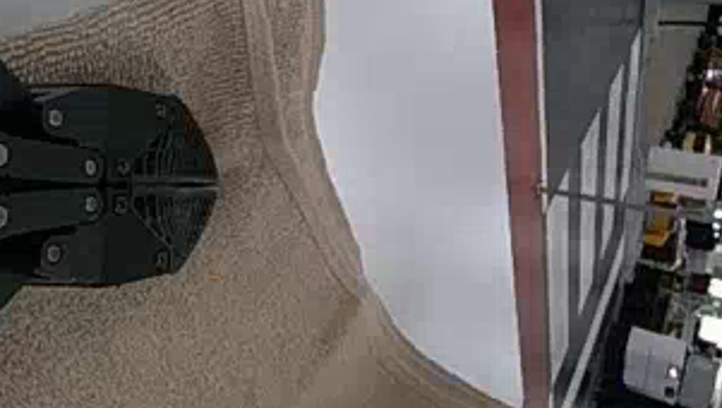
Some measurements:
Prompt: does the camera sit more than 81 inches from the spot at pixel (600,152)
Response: yep

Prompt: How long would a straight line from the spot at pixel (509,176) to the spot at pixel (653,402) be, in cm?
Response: 634.4

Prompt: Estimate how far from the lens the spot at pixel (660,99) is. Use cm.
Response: 752.5

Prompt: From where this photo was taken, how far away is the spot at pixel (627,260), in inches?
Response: 299.2

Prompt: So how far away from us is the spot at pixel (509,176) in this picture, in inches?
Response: 115.6

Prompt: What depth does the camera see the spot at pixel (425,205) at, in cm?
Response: 39.3

